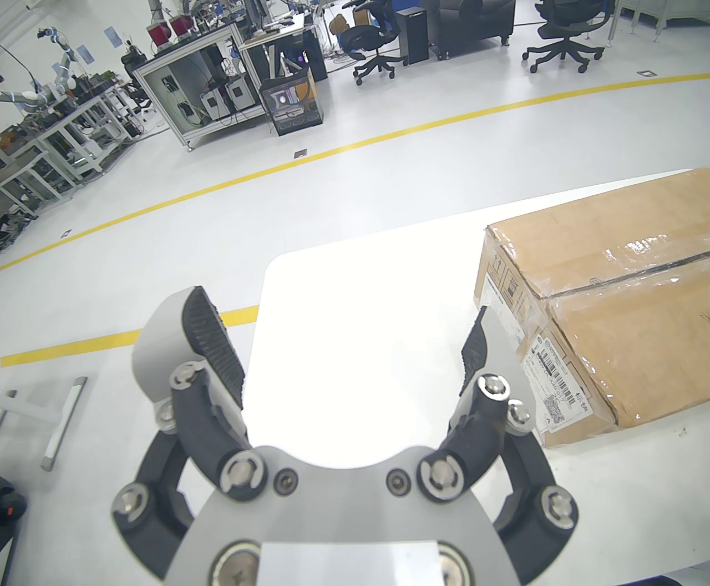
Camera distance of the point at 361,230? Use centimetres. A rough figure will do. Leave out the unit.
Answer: 154
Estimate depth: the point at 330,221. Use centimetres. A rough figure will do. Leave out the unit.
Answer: 165
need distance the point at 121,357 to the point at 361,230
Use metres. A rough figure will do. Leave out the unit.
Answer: 1.52
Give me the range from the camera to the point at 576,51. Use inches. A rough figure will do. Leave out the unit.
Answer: 75
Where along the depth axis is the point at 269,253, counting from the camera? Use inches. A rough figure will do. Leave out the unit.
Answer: 63
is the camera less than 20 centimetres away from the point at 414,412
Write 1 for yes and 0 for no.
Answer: 0
